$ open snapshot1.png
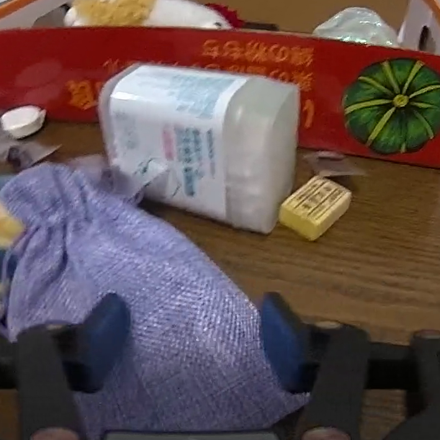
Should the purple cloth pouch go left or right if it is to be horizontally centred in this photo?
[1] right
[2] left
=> [1] right
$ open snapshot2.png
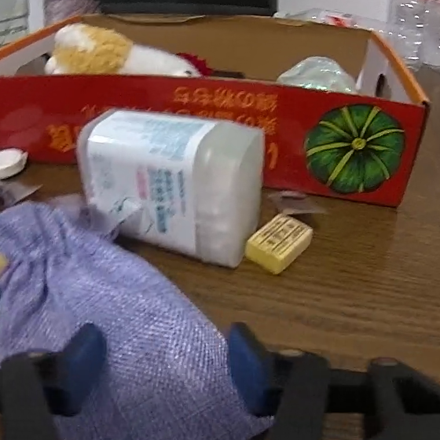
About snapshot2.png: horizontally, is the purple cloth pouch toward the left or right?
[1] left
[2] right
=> [1] left
